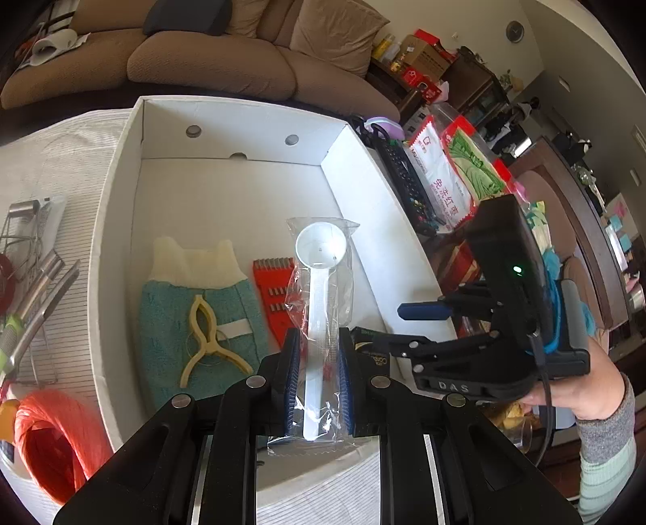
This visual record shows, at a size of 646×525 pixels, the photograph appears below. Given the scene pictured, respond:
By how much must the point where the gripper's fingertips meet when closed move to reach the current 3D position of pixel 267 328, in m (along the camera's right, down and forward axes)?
(-0.053, 0.028, 0.123)

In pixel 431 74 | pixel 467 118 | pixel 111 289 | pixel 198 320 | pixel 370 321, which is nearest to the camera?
pixel 111 289

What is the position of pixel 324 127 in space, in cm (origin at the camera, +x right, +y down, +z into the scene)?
(1.1, -21.9, 34.3)

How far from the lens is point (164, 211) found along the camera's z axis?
255mm

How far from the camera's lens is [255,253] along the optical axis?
291 millimetres

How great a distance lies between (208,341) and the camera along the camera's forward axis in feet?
0.66

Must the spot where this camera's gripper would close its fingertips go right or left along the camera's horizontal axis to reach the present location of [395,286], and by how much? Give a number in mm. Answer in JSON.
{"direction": "right", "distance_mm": 100}

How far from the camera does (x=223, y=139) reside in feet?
0.99

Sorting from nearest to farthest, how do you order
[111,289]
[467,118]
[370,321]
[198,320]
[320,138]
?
[111,289], [198,320], [370,321], [320,138], [467,118]

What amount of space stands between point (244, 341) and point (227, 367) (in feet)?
0.11

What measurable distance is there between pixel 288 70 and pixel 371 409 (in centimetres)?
106.9

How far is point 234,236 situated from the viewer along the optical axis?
0.943 feet

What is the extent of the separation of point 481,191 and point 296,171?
357 millimetres

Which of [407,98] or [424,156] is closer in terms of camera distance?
[424,156]

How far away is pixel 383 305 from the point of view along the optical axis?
0.33 meters

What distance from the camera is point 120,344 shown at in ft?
0.44

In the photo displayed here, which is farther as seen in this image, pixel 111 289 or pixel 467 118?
pixel 467 118

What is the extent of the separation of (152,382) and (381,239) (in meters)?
0.30

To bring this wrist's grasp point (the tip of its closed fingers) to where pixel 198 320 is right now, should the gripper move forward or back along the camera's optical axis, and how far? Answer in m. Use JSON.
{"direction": "forward", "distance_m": 0.078}

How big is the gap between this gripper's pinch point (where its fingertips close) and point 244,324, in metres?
0.12

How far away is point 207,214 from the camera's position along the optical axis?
283 mm

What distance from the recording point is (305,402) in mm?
110

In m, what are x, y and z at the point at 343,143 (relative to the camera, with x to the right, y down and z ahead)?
(0.041, -0.198, 0.360)

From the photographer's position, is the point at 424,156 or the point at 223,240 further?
the point at 424,156

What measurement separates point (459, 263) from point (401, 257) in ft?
0.43

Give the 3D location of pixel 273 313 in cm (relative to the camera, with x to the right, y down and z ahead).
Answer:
(-4.7, 4.8, 25.9)

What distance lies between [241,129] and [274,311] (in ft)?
0.82
